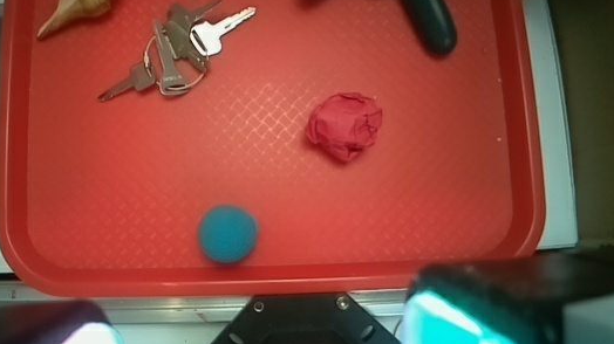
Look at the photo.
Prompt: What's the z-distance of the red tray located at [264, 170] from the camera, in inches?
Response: ~11.5 inches

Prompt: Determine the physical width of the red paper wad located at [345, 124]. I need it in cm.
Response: ~4.6 centimetres

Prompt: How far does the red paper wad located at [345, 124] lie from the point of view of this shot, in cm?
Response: ~25.5 centimetres

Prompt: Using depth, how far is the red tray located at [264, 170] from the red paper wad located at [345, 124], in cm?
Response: ~7.1 centimetres

